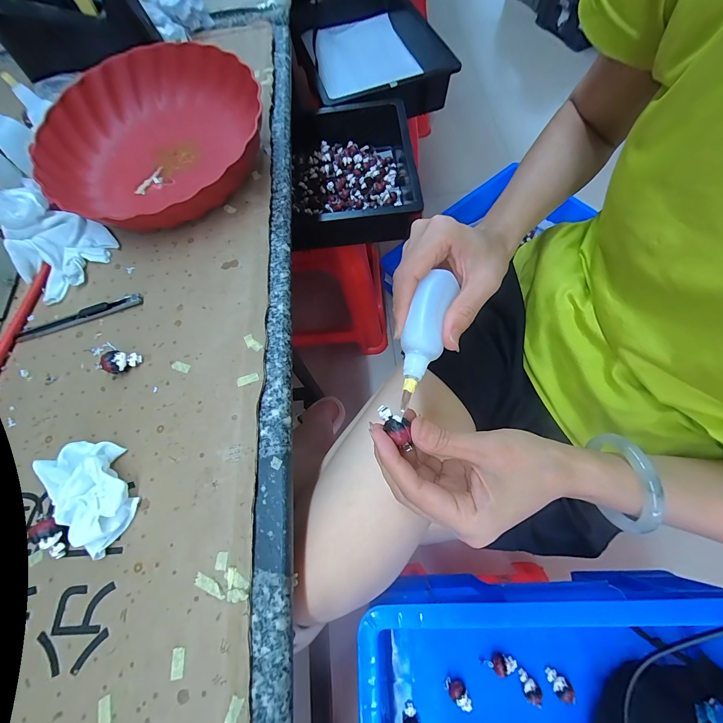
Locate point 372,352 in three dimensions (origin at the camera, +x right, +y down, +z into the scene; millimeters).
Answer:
(37, -29, 1075)

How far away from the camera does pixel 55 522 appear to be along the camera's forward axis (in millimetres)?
230

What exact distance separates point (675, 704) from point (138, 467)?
1.889 feet

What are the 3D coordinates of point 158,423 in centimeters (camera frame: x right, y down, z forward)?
(-17.1, 5.2, 26.8)

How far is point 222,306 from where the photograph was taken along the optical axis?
306 millimetres

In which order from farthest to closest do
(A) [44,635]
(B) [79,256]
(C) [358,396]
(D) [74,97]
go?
(C) [358,396] → (D) [74,97] → (B) [79,256] → (A) [44,635]

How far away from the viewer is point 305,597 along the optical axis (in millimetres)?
257

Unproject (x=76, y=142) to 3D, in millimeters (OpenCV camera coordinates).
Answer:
(-338, -259, 378)

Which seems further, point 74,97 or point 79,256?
point 74,97

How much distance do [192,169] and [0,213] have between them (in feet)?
0.634

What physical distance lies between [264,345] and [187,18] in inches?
23.50

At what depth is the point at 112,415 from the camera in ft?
0.906

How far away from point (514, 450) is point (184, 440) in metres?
0.247

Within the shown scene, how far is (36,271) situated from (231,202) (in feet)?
0.706

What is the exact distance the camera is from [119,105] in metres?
0.399

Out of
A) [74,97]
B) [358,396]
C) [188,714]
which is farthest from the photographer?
[358,396]

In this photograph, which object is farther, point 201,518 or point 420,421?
point 201,518

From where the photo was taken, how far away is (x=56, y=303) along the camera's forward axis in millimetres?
328

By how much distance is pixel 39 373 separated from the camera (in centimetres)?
30.0

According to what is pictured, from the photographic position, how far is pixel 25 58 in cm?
48.1

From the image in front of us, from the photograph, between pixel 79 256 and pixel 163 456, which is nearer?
pixel 163 456

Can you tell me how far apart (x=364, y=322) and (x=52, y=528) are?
0.799 m

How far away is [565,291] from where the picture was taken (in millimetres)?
307
